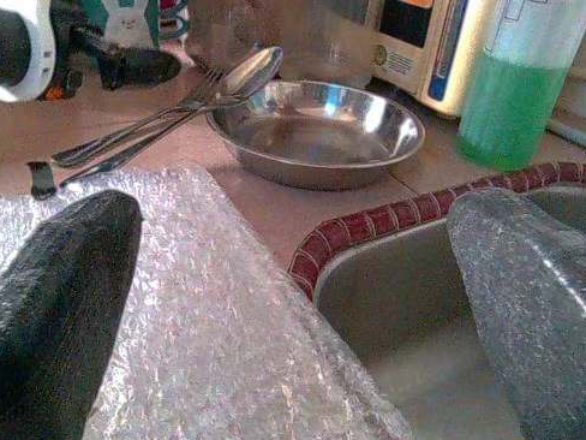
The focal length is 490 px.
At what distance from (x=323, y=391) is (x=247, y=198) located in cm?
15.7

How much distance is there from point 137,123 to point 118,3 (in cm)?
13.9

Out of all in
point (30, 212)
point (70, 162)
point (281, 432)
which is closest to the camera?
point (281, 432)

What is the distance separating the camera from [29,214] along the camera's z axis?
25.6cm

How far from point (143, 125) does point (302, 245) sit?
0.628ft

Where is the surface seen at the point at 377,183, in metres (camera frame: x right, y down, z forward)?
(0.060, -0.027, 0.345)

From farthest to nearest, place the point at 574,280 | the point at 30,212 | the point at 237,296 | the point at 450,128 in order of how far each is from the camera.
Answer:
1. the point at 450,128
2. the point at 30,212
3. the point at 237,296
4. the point at 574,280

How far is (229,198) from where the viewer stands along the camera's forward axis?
1.015 feet

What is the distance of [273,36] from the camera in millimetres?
463

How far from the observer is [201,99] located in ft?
1.46

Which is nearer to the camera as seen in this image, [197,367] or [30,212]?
[197,367]

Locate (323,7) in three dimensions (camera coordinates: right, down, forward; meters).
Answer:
(0.028, -0.196, 0.434)

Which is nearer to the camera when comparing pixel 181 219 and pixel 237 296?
pixel 237 296

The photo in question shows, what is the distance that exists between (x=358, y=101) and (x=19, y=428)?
0.38 m

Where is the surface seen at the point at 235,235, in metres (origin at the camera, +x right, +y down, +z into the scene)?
(-0.031, 0.008, 0.256)

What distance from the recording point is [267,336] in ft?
0.66

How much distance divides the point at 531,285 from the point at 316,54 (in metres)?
0.42

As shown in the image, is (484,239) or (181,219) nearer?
(484,239)

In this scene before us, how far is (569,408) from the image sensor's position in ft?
0.22

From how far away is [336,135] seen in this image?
39.2cm

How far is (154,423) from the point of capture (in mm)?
166

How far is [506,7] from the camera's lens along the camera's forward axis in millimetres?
330

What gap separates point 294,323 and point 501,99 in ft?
0.81
